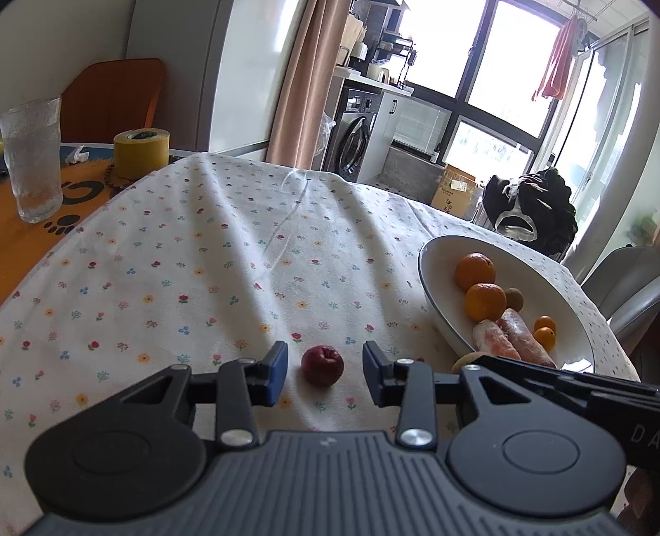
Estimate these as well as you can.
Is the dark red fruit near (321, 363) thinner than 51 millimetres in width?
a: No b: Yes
b
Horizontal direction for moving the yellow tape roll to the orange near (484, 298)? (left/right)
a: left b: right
b
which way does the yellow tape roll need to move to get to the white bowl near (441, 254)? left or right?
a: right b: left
a
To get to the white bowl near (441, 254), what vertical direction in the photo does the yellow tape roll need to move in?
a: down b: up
a
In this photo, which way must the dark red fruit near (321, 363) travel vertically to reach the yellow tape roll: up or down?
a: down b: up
b
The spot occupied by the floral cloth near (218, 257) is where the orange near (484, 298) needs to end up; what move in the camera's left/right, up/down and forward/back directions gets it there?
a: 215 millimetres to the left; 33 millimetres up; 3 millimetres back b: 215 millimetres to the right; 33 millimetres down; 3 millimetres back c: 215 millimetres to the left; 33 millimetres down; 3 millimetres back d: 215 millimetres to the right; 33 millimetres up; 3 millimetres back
a
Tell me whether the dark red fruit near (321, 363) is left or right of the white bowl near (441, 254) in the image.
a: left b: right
a
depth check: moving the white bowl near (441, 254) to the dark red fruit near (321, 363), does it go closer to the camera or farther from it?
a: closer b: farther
a
